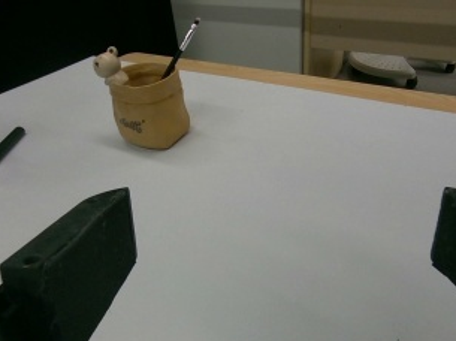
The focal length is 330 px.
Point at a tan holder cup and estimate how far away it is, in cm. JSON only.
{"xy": [151, 115], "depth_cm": 34.2}
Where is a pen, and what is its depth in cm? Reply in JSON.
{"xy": [184, 44], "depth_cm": 35.6}
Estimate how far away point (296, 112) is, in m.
0.415
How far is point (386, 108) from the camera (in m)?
0.406
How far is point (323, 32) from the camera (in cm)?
145.3
